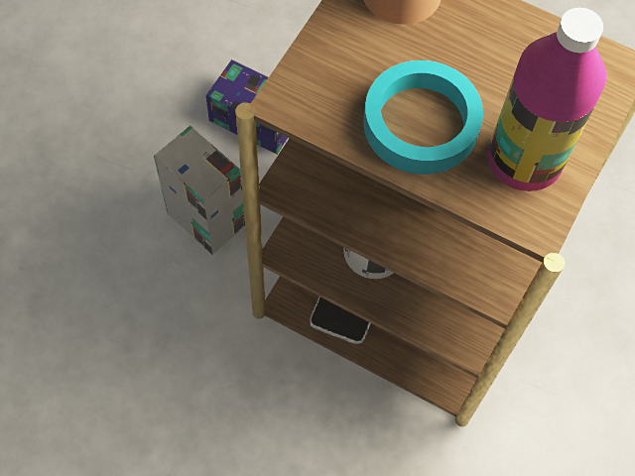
* **further back: the bottle at x=549, y=103 or the roll of tape:** the roll of tape
* **distance from the box at x=200, y=189 to the roll of tape at x=435, y=81:** 0.431 m
* **measured depth of the box at x=200, y=189:** 1.254 m
* **the roll of tape breadth:** 0.101 m
